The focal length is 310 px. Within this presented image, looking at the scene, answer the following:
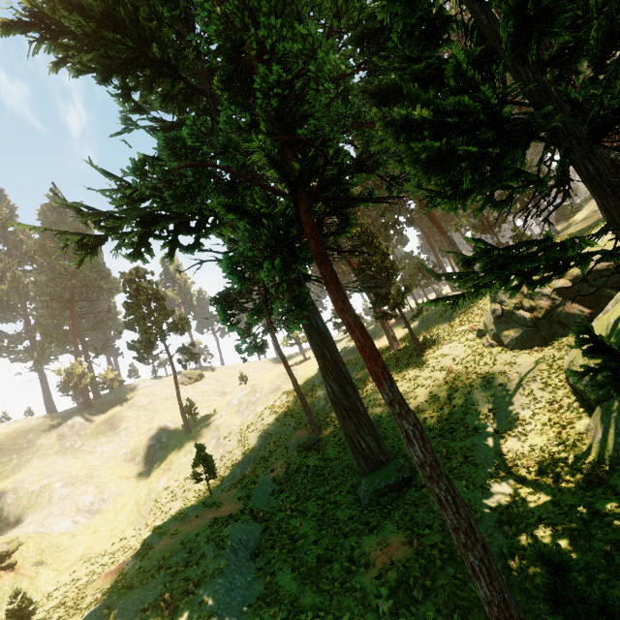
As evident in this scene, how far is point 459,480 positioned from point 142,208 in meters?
20.4

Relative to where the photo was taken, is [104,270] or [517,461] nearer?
[517,461]

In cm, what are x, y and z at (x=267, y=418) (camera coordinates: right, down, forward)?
(-463, 1187, 3406)

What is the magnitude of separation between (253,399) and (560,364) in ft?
111

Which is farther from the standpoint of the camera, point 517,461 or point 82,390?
point 82,390

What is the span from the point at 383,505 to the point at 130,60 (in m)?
29.4

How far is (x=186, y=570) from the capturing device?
15039 mm

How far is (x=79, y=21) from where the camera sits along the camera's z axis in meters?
18.0

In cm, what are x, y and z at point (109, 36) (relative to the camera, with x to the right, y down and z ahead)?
(-1164, -1592, 1803)

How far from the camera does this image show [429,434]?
18250mm

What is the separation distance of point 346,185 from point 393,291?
45150 mm

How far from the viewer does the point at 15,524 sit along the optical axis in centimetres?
3422

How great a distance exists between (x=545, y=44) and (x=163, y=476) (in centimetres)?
4398

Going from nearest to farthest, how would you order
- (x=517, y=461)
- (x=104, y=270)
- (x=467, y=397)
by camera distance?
(x=517, y=461)
(x=467, y=397)
(x=104, y=270)

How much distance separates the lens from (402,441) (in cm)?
1931

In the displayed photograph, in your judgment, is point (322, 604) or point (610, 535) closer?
point (610, 535)

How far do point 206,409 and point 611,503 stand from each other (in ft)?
164

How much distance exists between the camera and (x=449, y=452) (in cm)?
1583

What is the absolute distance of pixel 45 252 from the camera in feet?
211

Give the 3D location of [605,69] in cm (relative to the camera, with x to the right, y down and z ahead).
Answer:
(593, -483, 621)

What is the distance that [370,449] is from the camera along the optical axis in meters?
16.5

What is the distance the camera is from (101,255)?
70438 mm

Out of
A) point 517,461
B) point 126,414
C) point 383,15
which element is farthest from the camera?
point 126,414
